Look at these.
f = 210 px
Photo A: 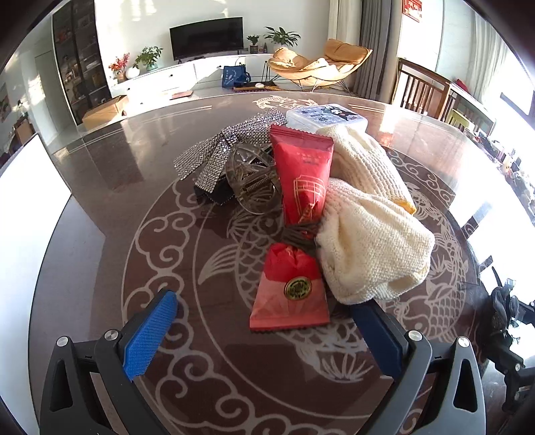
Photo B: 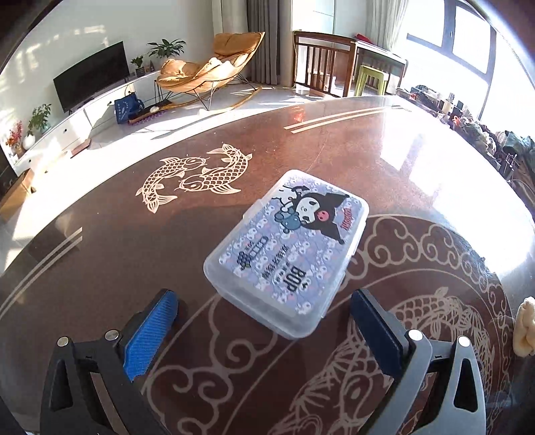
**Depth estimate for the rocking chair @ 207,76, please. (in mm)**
1077 mm

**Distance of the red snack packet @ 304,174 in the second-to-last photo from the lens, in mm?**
107 mm

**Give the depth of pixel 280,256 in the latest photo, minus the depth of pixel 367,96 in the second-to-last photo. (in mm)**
-1745 mm

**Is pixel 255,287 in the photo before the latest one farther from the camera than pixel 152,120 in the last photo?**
no

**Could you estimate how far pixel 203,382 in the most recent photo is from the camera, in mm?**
88 mm

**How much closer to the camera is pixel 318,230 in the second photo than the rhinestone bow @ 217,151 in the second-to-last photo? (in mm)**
24 mm

